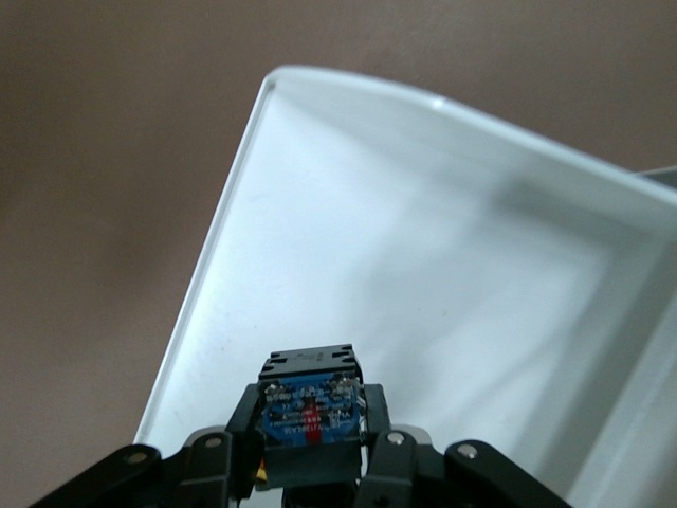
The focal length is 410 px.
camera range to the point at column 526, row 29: 28.4 centimeters
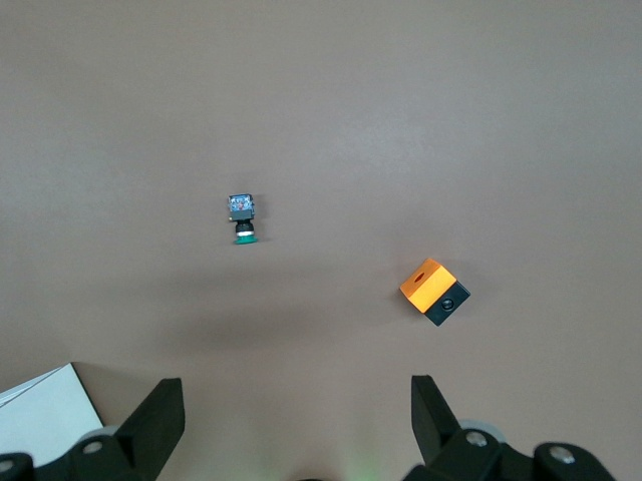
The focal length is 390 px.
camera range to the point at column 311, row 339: 66.9 centimeters
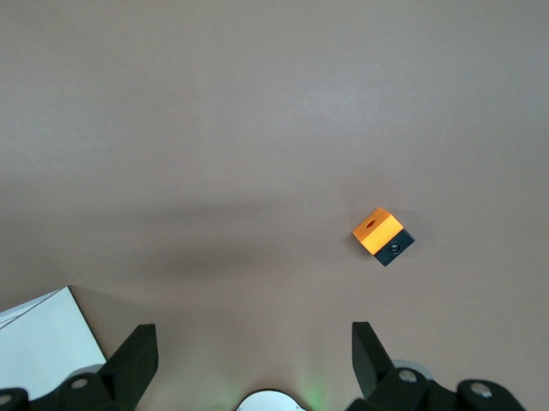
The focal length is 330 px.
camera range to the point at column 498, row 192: 63.1 centimeters
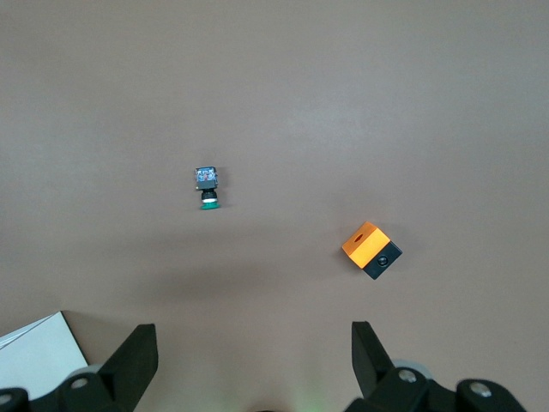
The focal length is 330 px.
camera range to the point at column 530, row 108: 62.1 centimeters
